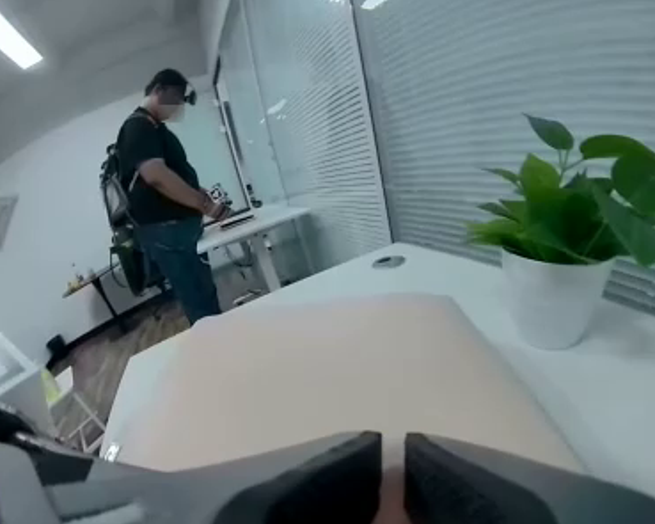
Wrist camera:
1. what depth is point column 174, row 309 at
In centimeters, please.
303.0 centimeters
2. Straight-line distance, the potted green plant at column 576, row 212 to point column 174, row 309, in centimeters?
354.2 centimeters
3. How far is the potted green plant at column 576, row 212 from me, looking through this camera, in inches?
6.0 inches
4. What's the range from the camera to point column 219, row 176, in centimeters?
349.8 centimeters
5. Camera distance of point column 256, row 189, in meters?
2.663 meters
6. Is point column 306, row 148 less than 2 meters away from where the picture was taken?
yes
